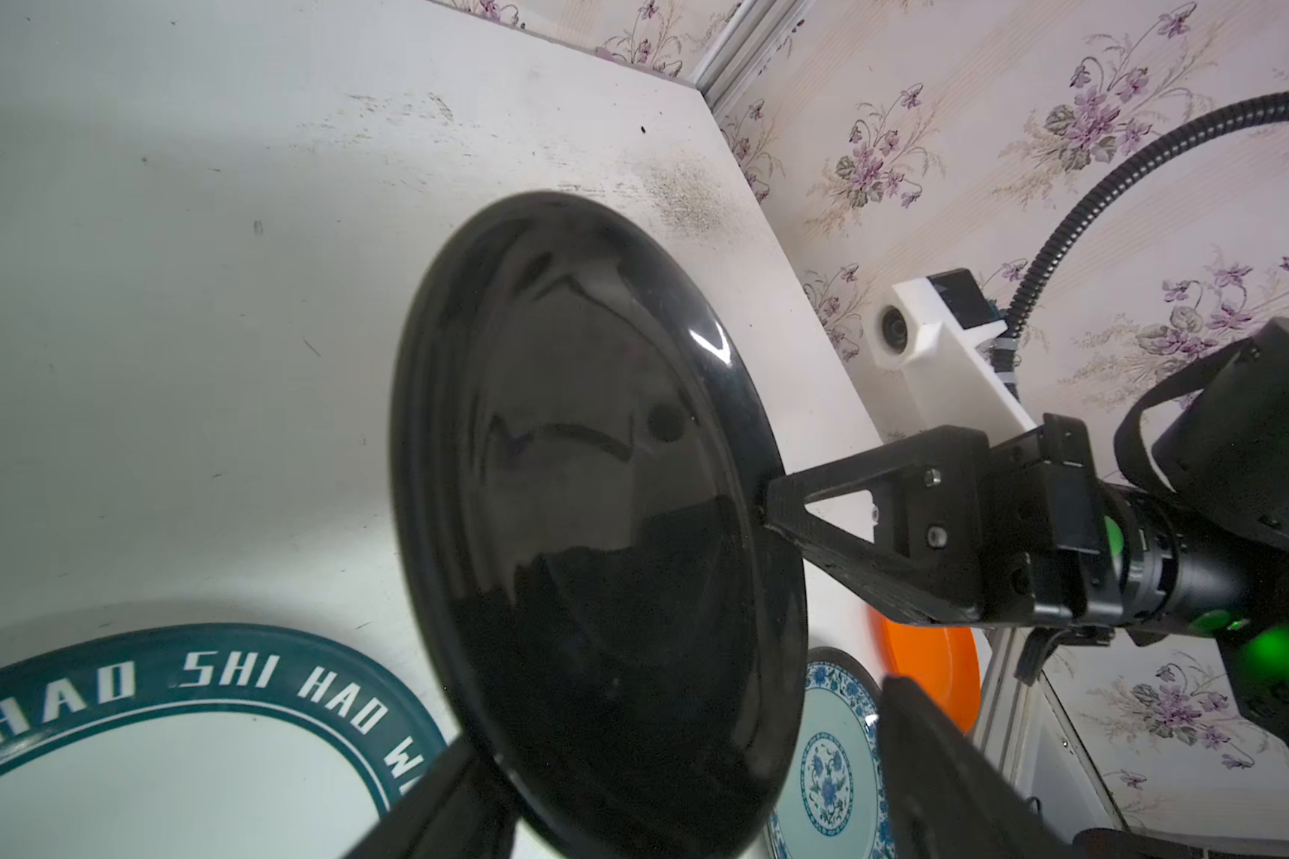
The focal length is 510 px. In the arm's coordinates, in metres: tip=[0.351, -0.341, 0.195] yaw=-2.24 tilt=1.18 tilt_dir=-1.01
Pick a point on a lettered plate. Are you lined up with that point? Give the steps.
Lettered plate: at (216, 746)
Going straight down, the gripper lands at: (443, 746)
Error right in the picture ≈ -0.074 m
Error up in the picture ≈ -0.002 m
Picture right, in the arm's axes = (cos(yaw), sin(yaw)) = (cos(-2.24), sin(-2.24)) = (-0.620, -0.784)
Picture up, in the arm's axes = (-sin(yaw), cos(yaw)) = (0.784, -0.620)
Move = error right * picture right + error up * picture up = -0.074 * (-0.620, -0.784) + (-0.002) * (0.784, -0.620) = (0.044, 0.059) m
Goal = tip + move = (0.351, -0.341) + (0.044, 0.059) = (0.395, -0.282) m
Distance to move = sqrt(0.044^2 + 0.059^2) = 0.074 m
Lined up (within 0.02 m)? 0.074 >= 0.02, so no
